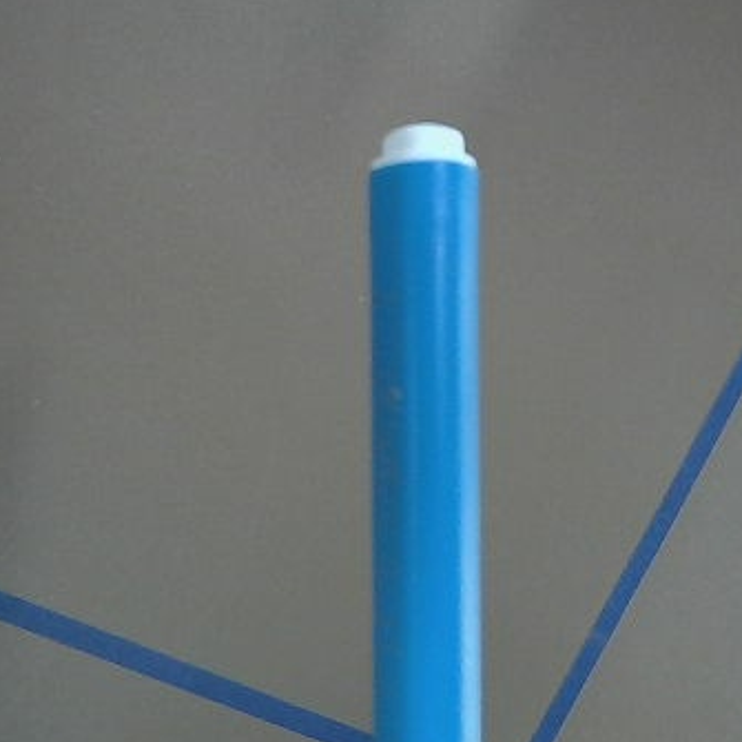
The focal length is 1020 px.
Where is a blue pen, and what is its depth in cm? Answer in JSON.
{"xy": [421, 176], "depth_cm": 13.1}
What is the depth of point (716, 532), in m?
0.440
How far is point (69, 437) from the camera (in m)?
0.358
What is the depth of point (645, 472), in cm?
42.5
